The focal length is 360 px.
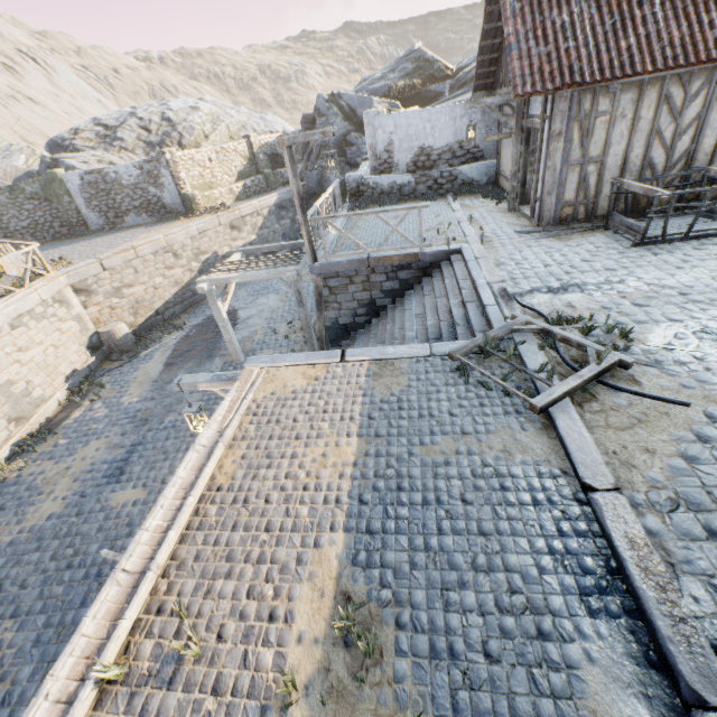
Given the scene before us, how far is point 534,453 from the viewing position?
373 centimetres

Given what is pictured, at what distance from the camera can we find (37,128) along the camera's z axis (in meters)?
43.2

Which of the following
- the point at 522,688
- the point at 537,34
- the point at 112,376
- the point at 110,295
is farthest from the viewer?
the point at 110,295

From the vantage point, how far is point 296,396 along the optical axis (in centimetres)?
514

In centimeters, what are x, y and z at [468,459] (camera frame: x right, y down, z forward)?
(117, 107, 379)

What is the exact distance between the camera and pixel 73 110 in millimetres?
59562

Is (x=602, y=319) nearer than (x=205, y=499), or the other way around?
(x=205, y=499)

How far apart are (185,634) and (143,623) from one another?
0.41 meters

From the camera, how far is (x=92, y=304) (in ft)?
46.2

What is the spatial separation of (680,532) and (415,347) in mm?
3615

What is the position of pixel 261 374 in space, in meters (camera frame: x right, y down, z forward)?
(-1.54, 0.26, 5.70)

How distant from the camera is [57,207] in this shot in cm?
1950

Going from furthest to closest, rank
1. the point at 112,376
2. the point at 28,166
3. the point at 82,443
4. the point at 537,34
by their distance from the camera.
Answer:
the point at 28,166 > the point at 112,376 > the point at 82,443 > the point at 537,34

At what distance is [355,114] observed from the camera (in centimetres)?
2211

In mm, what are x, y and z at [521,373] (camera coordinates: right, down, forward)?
(2179, 202, 4793)

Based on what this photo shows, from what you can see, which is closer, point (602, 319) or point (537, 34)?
point (602, 319)

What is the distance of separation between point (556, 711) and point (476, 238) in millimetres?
9059

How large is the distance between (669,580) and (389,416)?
9.23 ft

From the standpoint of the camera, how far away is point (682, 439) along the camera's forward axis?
356cm

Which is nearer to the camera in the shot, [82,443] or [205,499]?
[205,499]

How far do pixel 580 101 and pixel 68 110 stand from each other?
249ft

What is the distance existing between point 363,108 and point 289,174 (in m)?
17.4

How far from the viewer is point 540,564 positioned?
2.86m
